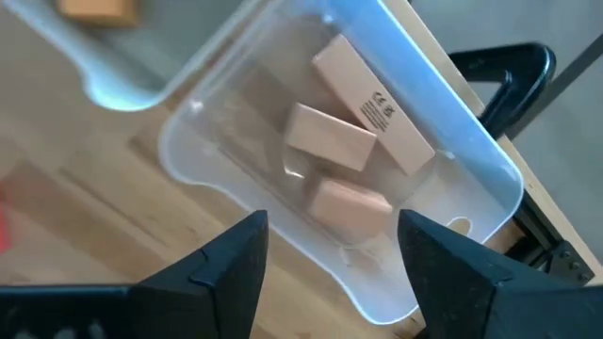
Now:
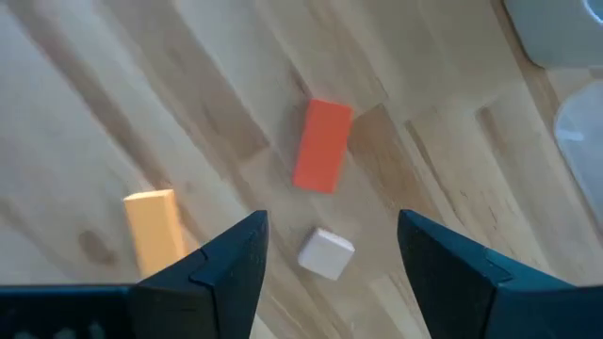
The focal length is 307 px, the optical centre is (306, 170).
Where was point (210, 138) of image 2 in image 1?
out of view
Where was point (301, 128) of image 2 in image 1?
out of view
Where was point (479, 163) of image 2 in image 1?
[155, 187]
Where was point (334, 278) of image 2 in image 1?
hidden
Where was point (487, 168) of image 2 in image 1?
[166, 190]
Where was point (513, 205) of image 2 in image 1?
[209, 216]
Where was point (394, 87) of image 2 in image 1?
[31, 140]
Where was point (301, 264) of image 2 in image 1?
hidden
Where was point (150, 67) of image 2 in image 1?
out of view
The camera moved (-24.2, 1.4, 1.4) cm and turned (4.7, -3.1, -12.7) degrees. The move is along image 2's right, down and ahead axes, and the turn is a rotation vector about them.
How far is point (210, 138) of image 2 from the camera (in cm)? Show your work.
Match in image 1: out of view, so can't triangulate
Estimated depth ≈ 21.6 cm
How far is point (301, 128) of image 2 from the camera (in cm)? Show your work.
Match in image 1: out of view, so can't triangulate
Estimated depth ≈ 21.9 cm
